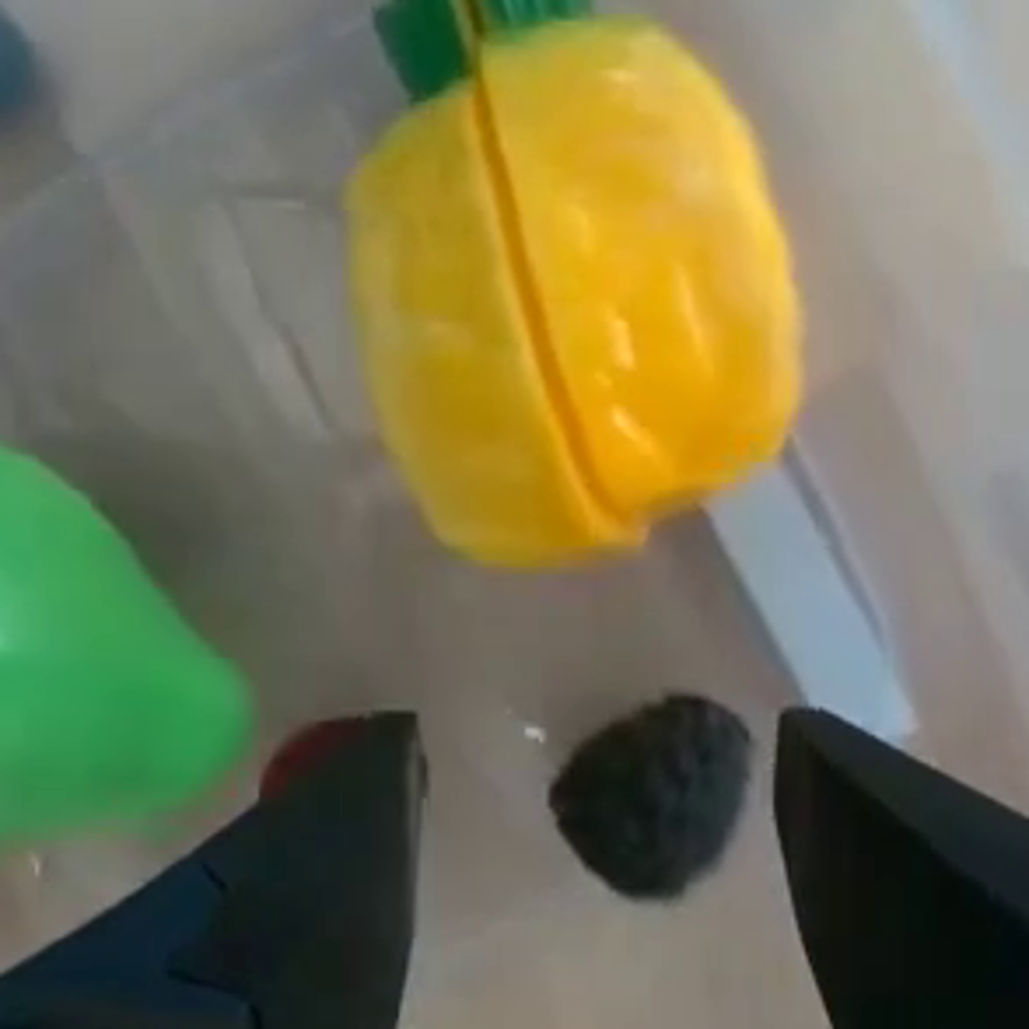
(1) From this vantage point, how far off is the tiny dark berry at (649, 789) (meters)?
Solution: 0.150 meters
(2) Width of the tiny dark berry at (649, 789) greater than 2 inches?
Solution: no
